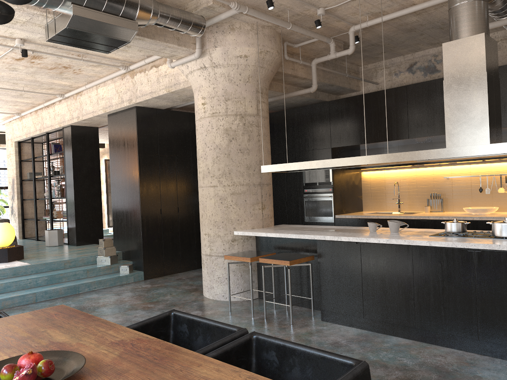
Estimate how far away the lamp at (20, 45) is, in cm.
594.1
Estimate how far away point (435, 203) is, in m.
7.521
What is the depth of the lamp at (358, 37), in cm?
638.7
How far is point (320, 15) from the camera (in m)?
5.652
